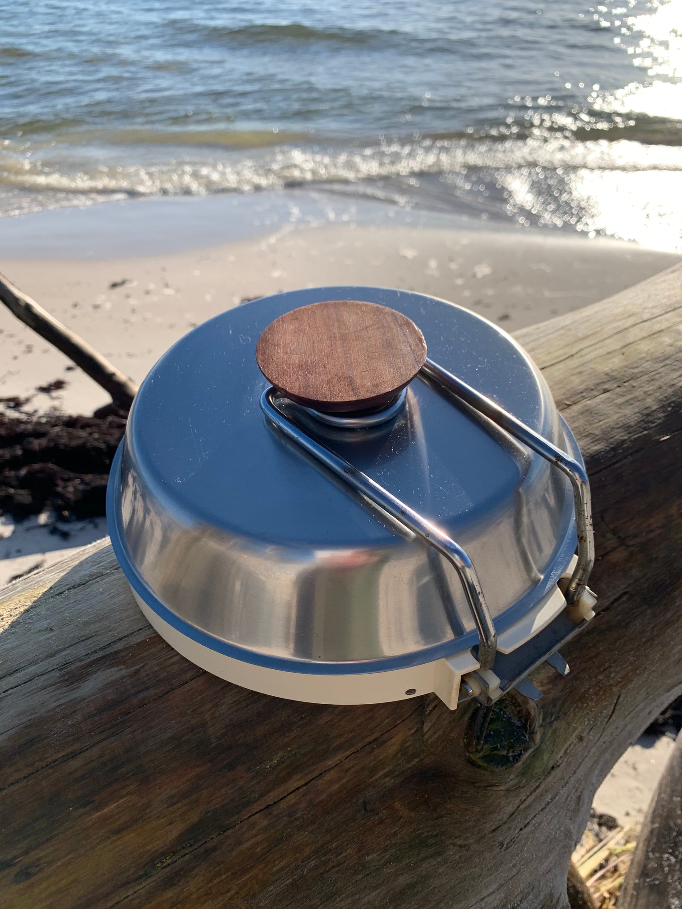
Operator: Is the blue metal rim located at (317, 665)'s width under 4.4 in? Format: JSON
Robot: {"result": false}
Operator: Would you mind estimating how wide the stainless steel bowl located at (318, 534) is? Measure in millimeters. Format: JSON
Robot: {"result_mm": 176}
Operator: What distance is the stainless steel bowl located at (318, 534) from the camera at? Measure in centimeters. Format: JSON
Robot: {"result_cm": 33.4}
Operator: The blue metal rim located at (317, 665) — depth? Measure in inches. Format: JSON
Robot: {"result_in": 13.4}
